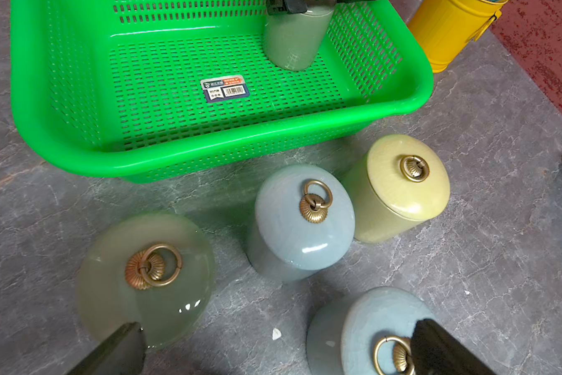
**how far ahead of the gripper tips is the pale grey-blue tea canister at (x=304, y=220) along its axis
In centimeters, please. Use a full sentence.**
Counting only the direction the gripper points, the pale grey-blue tea canister at (x=304, y=220) is ahead of the jaw tips by 10.5 cm.

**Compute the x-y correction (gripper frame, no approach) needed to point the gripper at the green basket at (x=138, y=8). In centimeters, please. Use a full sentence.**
The sideways and vertical offset from the gripper's axis to the green basket at (x=138, y=8) is 16.8 cm left and 10.4 cm up.

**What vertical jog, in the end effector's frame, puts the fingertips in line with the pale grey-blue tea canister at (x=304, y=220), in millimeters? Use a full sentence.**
The up/down move of the end effector in its own frame that lines it up with the pale grey-blue tea canister at (x=304, y=220) is 30 mm down.

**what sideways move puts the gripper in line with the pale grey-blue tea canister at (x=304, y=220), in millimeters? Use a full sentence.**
The lateral shift required before the jaws line up with the pale grey-blue tea canister at (x=304, y=220) is 19 mm right.

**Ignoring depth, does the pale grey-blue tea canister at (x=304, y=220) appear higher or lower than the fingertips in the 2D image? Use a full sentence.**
The pale grey-blue tea canister at (x=304, y=220) is higher in the 2D image.

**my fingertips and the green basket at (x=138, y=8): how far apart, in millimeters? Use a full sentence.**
Right now, the green basket at (x=138, y=8) is 381 mm from the gripper tips.

